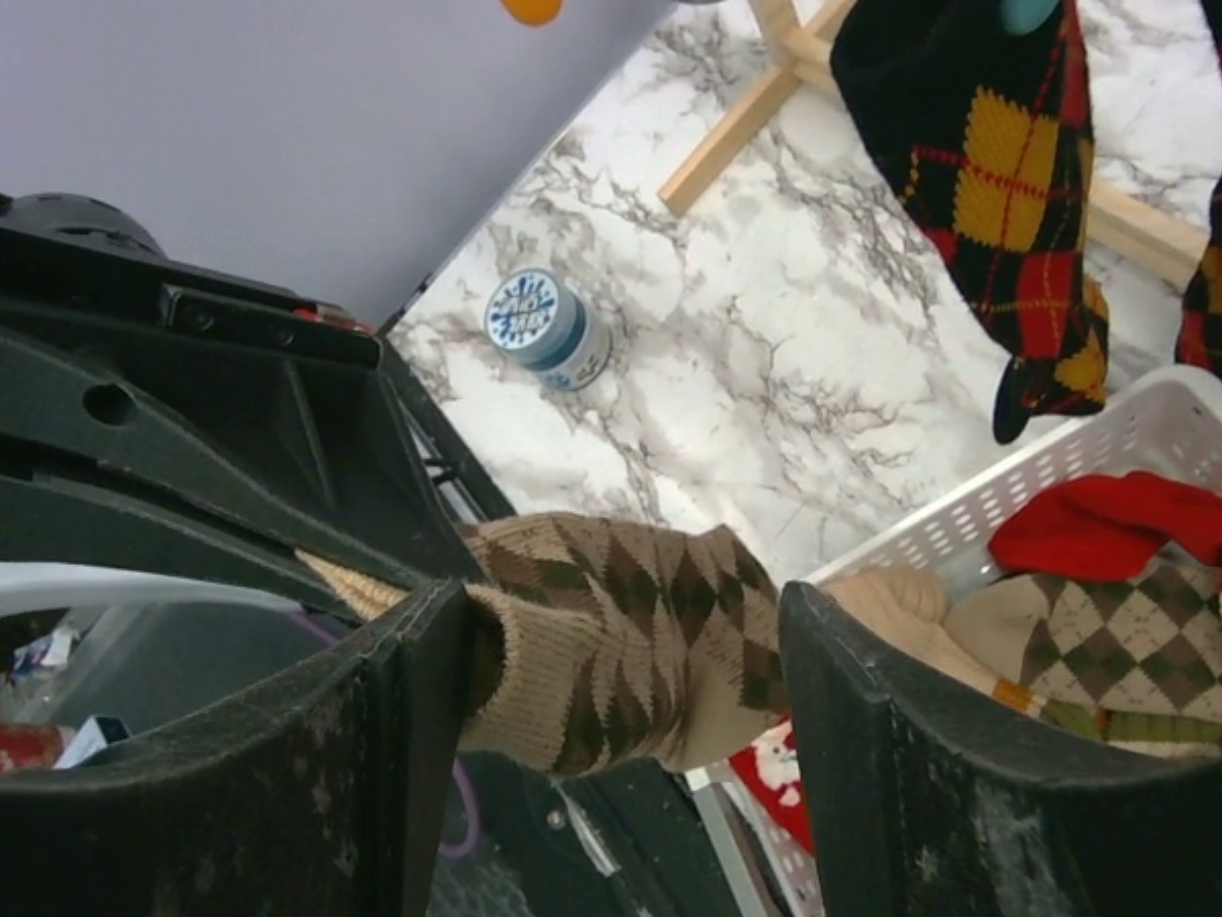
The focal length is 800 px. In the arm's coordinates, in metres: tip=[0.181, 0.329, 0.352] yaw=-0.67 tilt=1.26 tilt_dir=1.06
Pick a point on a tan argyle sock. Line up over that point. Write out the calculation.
Tan argyle sock: at (638, 630)
Where the gripper would land: (912, 721)
Gap right in the image ~ -0.017 m
Gap up in the image ~ 0.003 m
Image right, in the arm's axes = (cos(yaw), sin(yaw)) = (cos(-0.67), sin(-0.67)) = (0.784, -0.621)
Image up, in the arm's axes = (-sin(yaw), cos(yaw)) = (0.621, 0.784)
Move = gap right * image right + gap up * image up = -0.017 * (0.784, -0.621) + 0.003 * (0.621, 0.784) = (-0.011, 0.013) m
Target = tip + move = (0.181, 0.329) + (-0.011, 0.013) = (0.170, 0.342) m
Distance to move = sqrt((-0.011)**2 + 0.013**2) = 0.017 m
Lined up before the move (within 0.02 m)? 0.017 < 0.02, so yes
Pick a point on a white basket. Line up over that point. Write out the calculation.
White basket: at (1178, 426)
Where the gripper would land: (912, 721)
Gap right in the image ~ 0.146 m
Gap up in the image ~ 0.125 m
Image right, in the arm's axes = (cos(yaw), sin(yaw)) = (cos(-0.67), sin(-0.67)) = (0.784, -0.621)
Image up, in the arm's axes = (-sin(yaw), cos(yaw)) = (0.621, 0.784)
Move = gap right * image right + gap up * image up = 0.146 * (0.784, -0.621) + 0.125 * (0.621, 0.784) = (0.192, 0.007) m
Target = tip + move = (0.181, 0.329) + (0.192, 0.007) = (0.373, 0.336) m
Distance to move = sqrt(0.192**2 + 0.007**2) = 0.192 m
Lined up before the move (within 0.02 m)? 0.192 >= 0.02, so no
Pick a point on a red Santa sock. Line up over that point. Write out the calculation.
Red Santa sock: at (1096, 528)
Where the gripper would land: (912, 721)
Gap right in the image ~ 0.104 m
Gap up in the image ~ 0.084 m
Image right, in the arm's axes = (cos(yaw), sin(yaw)) = (cos(-0.67), sin(-0.67)) = (0.784, -0.621)
Image up, in the arm's axes = (-sin(yaw), cos(yaw)) = (0.621, 0.784)
Move = gap right * image right + gap up * image up = 0.104 * (0.784, -0.621) + 0.084 * (0.621, 0.784) = (0.134, 0.001) m
Target = tip + move = (0.181, 0.329) + (0.134, 0.001) = (0.315, 0.330) m
Distance to move = sqrt(0.134**2 + 0.001**2) = 0.134 m
Lined up before the move (within 0.02 m)? 0.134 >= 0.02, so no
